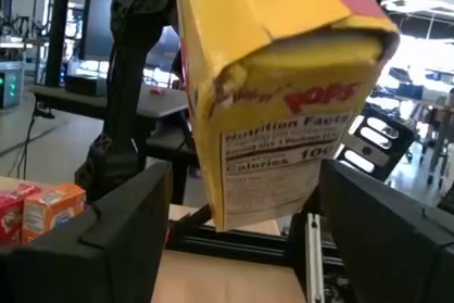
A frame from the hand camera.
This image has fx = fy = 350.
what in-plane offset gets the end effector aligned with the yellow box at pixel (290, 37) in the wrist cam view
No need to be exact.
12 millimeters right, 41 millimeters up.
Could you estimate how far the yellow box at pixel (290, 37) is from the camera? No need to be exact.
Approximately 96 millimeters.
